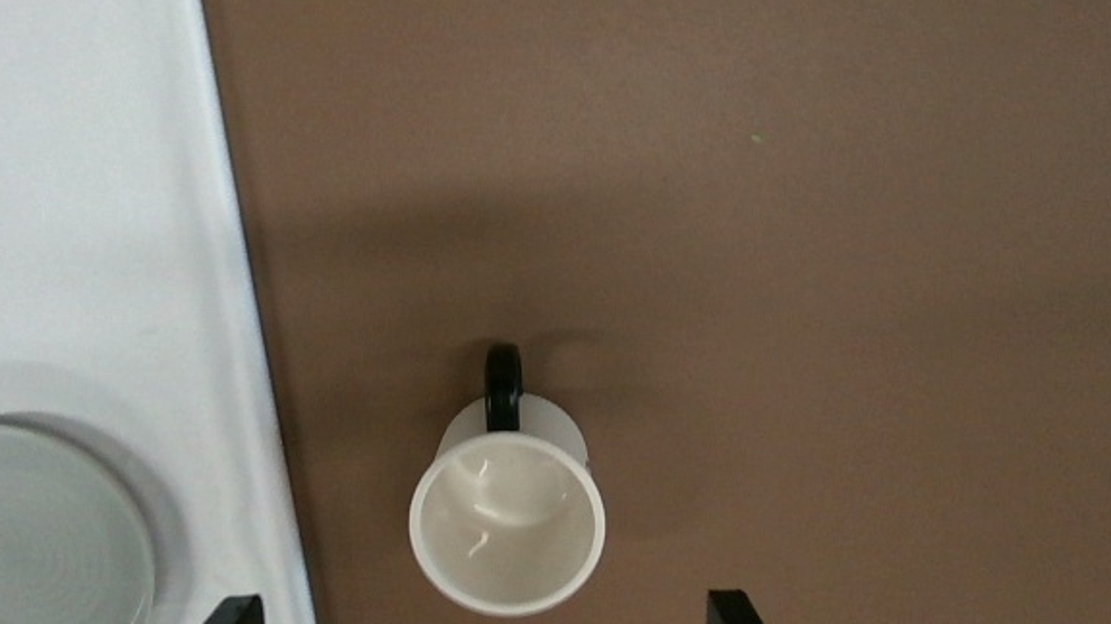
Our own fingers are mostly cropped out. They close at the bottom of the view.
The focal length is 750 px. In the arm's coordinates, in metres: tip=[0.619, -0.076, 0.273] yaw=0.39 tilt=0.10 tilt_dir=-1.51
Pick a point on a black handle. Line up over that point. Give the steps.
Black handle: at (503, 368)
Spot straight below the gripper: (528, 337)
Gap right in the picture ≈ -0.012 m
Gap up in the picture ≈ -0.011 m
Picture right, in the arm's axes = (cos(yaw), sin(yaw)) = (cos(0.39), sin(0.39)) = (0.925, 0.380)
Picture up, in the arm's axes = (-sin(yaw), cos(yaw)) = (-0.380, 0.925)
Move = gap right * picture right + gap up * picture up = -0.012 * (0.925, 0.380) + (-0.011) * (-0.380, 0.925) = (-0.007, -0.015) m
Goal = tip + move = (0.619, -0.076) + (-0.007, -0.015) = (0.612, -0.091) m
Distance to move = sqrt((-0.007)^2 + (-0.015)^2) = 0.017 m
Lined up to begin with (within 0.02 m)? 0.017 < 0.02, so yes
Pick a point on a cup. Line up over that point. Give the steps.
Cup: at (507, 509)
Spot straight below the gripper: (528, 337)
Gap right in the picture ≈ -0.013 m
Gap up in the picture ≈ -0.106 m
Picture right, in the arm's axes = (cos(yaw), sin(yaw)) = (cos(0.39), sin(0.39)) = (0.925, 0.380)
Picture up, in the arm's axes = (-sin(yaw), cos(yaw)) = (-0.380, 0.925)
Move = gap right * picture right + gap up * picture up = -0.013 * (0.925, 0.380) + (-0.106) * (-0.380, 0.925) = (0.028, -0.103) m
Goal = tip + move = (0.619, -0.076) + (0.028, -0.103) = (0.647, -0.179) m
Distance to move = sqrt(0.028^2 + (-0.103)^2) = 0.107 m
Lined up to begin with (within 0.02 m)? 0.107 >= 0.02, so no
